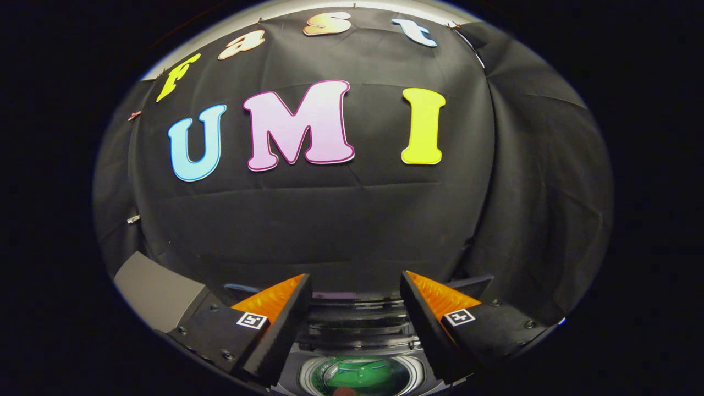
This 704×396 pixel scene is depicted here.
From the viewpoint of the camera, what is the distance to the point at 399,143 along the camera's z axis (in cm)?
51.7

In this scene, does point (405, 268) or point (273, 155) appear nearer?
point (273, 155)

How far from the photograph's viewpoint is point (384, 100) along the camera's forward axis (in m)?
0.468

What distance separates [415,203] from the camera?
23.00 inches

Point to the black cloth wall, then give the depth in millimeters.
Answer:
(341, 220), 581 millimeters

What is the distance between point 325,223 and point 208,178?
0.487m

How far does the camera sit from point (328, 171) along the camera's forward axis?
20.86 inches

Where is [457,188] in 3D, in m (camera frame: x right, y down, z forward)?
(0.374, -0.070, 0.580)

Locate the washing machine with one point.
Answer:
(357,322)

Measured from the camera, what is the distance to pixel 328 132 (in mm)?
491

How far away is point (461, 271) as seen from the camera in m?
0.709

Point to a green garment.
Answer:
[360,374]

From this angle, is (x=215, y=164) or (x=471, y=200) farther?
(x=471, y=200)

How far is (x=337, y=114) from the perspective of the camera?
474 millimetres

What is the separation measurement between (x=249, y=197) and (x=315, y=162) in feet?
0.862

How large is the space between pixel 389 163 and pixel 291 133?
12.56 inches

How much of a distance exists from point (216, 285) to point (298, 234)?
0.662m

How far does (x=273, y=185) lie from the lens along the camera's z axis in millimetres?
528

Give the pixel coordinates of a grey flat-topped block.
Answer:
(151, 289)

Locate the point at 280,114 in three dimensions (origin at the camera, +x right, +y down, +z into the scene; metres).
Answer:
(-0.231, -0.326, 0.456)

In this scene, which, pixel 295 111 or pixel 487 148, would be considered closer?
pixel 295 111
